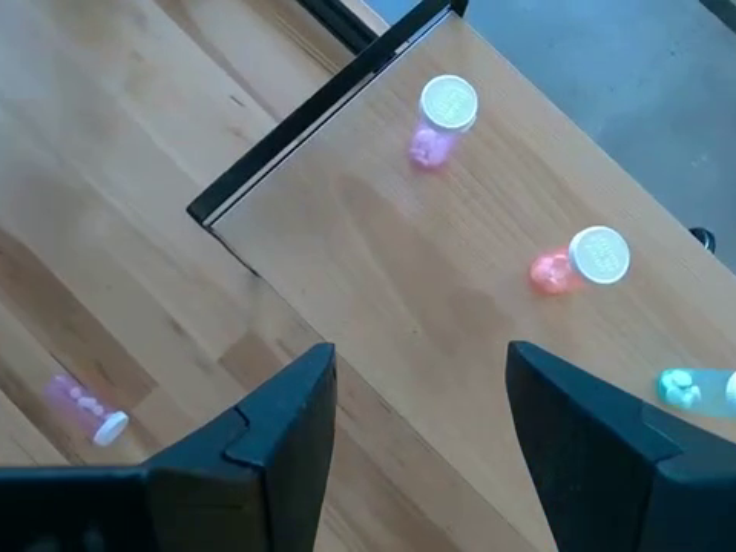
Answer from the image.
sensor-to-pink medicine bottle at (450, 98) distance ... 230mm.
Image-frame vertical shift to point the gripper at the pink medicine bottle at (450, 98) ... Up.
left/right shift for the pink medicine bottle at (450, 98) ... Right by 20mm.
